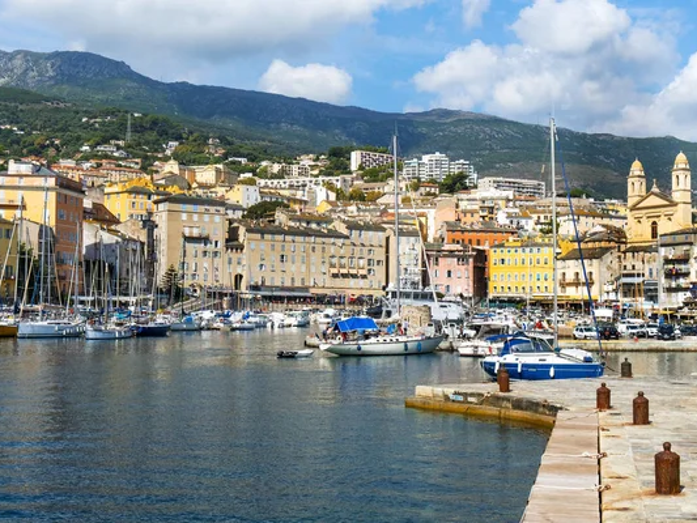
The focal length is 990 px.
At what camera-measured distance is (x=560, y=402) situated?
92.5ft

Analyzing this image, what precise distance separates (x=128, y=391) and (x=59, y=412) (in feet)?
22.6

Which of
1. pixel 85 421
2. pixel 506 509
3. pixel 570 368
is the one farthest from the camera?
pixel 570 368

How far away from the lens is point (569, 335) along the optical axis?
78.3 metres

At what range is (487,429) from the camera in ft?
92.0

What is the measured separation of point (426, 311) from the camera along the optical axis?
77.7 m

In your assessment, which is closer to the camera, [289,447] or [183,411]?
[289,447]

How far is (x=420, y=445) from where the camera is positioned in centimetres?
2595

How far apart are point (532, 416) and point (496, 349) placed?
83.8ft

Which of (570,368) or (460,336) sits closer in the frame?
(570,368)

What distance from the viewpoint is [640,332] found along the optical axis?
7833 centimetres

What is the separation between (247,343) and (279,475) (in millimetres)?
53791

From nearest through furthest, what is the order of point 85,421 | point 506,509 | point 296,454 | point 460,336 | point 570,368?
1. point 506,509
2. point 296,454
3. point 85,421
4. point 570,368
5. point 460,336

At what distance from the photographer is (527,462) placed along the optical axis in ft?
77.3

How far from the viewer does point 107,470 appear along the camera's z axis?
22890 mm

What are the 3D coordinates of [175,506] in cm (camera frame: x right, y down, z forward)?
(-341, 485, 1950)

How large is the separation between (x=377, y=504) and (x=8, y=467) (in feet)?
30.0

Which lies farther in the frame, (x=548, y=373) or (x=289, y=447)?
(x=548, y=373)

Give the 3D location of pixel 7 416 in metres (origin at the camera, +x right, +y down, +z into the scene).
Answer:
(-10.75, 4.88, 31.03)

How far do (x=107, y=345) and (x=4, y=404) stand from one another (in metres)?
35.1

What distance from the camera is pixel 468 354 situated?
6044 cm

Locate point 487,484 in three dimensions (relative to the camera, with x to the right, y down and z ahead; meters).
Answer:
(3.01, 4.84, 21.45)

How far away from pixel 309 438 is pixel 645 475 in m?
12.2
